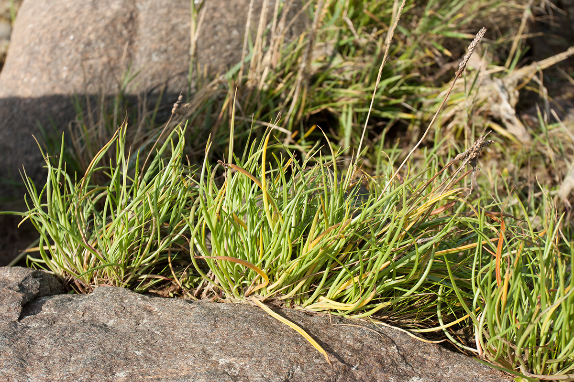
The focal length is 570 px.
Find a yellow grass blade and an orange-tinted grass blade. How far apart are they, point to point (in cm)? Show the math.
Yellow grass blade: pixel (293, 328), depth ≈ 35.5 cm
Orange-tinted grass blade: pixel (244, 264), depth ≈ 35.0 cm
Difference in the image plane ≈ 5.0 cm
Depth difference = 35.5 - 35.0 = 0.5 cm
Straight-line distance = sqrt(difference in the image plane^2 + depth difference^2) = sqrt(5.0^2 + 0.5^2) = 5.0 cm
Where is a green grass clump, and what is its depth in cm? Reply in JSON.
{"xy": [113, 217], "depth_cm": 40.8}
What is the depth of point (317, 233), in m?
0.383
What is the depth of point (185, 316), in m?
0.376
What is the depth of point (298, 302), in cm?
39.7
